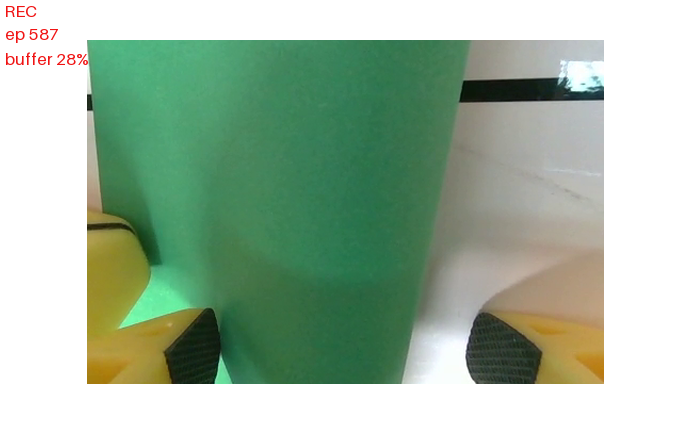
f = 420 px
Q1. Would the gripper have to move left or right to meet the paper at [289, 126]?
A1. Left

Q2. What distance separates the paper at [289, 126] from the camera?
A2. 7.5 centimeters

